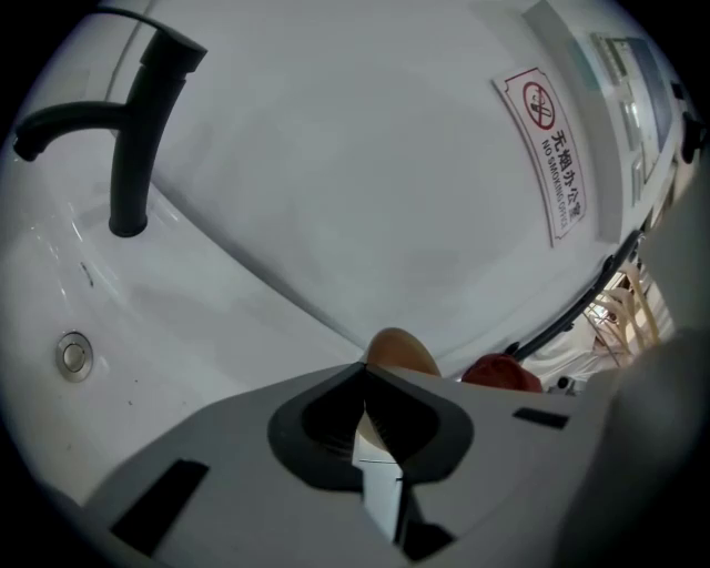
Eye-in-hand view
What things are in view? Black faucet, white basin, drain, no-smoking sign, brown rounded object, dark red object, gripper
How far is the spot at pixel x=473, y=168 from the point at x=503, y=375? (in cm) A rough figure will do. 23 cm.
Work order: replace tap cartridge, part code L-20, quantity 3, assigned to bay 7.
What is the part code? The part code is L-20.
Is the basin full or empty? Empty
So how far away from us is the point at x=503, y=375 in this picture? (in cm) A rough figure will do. 14 cm.
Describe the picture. A fisheye view over a gripper shows a white basin with a black faucet, a no-smoking sign on a white wall, and a brown rounded object near the gripper's tips.
